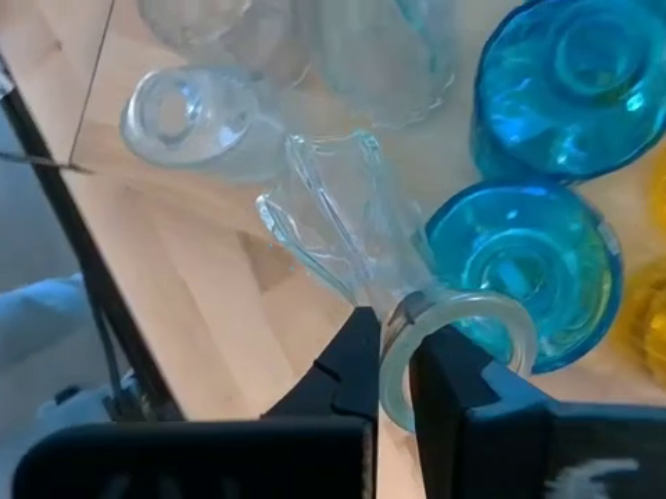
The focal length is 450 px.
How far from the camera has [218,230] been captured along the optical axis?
32.1 centimetres

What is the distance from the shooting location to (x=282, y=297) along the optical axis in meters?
0.310

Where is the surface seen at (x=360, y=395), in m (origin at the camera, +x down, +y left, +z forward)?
(0.021, -0.004, 0.064)

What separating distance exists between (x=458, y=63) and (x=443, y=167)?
2.10 inches

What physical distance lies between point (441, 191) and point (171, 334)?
8.78 inches

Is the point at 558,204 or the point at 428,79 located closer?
the point at 558,204

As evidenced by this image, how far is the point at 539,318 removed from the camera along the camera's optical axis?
5.54 inches

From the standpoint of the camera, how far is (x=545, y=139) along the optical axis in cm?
13.9

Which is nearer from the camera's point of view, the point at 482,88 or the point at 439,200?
the point at 482,88

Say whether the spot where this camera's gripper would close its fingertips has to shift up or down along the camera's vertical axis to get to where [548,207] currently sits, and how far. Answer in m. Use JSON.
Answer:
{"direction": "up", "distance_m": 0.032}

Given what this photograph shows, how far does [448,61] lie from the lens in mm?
218

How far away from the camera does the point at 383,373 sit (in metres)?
0.090

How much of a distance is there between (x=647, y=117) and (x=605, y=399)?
0.626 feet

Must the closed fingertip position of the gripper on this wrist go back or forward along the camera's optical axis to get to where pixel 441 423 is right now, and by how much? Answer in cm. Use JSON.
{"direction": "back", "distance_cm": 4.2}

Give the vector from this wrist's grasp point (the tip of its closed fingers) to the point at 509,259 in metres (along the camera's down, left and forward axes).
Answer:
(-0.015, -0.043, 0.036)

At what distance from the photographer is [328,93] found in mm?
251

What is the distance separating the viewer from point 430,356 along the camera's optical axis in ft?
0.253

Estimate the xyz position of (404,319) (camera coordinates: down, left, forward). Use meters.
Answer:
(0.015, -0.015, 0.096)

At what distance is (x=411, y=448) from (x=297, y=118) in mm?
218

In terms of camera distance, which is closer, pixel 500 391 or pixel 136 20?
pixel 500 391

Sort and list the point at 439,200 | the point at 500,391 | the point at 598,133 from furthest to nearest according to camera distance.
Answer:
the point at 439,200
the point at 598,133
the point at 500,391

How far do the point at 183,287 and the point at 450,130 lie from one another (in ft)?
0.705

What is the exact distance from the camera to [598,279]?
139mm

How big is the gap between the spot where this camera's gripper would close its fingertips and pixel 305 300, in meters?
0.200

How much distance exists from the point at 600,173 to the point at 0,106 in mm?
432

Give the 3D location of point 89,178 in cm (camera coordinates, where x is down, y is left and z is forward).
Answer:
(-5.5, 18.7, 35.0)

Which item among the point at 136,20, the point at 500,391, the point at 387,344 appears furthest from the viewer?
the point at 136,20
